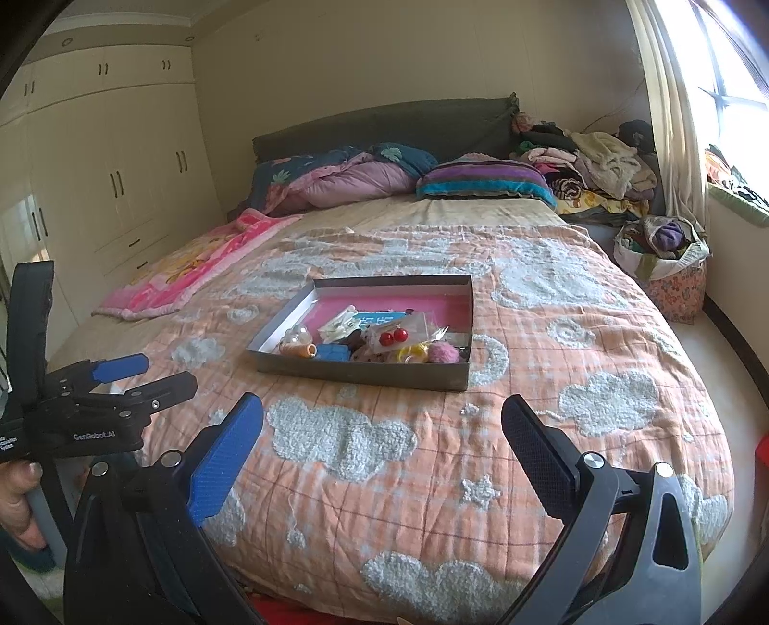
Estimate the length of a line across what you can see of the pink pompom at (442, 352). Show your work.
Physical size ≈ 3.6 cm
Opposite edges: (427, 352), (459, 352)
Size in pixels = 459 − 427 = 32 px
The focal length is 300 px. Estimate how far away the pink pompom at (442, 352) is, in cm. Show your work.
Depth = focal length × physical size ÷ size in pixels = 300 × 3.6 ÷ 32 = 33.8 cm
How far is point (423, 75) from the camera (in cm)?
171.8
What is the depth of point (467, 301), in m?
0.474
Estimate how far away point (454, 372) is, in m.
0.308
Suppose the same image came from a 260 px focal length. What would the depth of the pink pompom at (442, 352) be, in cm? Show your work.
Depth = focal length × physical size ÷ size in pixels = 260 × 3.6 ÷ 32 = 29.2 cm
